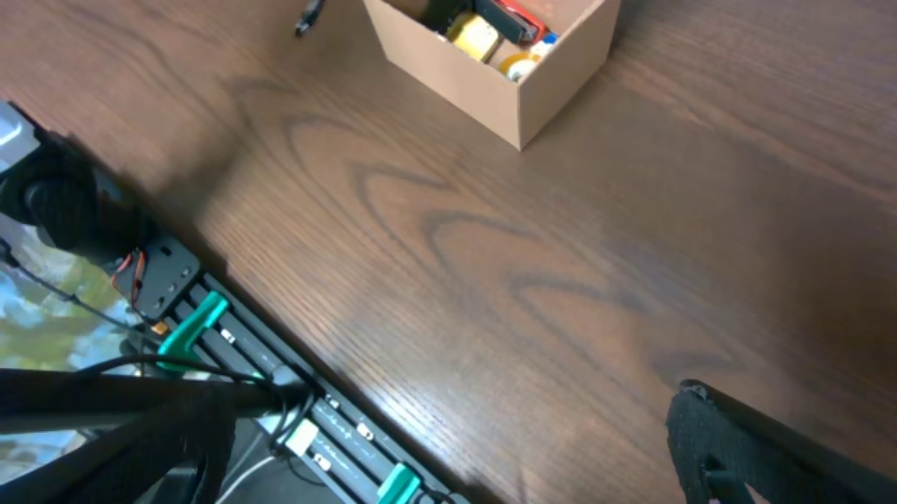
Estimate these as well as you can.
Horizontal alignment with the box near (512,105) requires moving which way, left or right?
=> right
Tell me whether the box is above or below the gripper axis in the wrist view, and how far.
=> 2.3 centimetres up
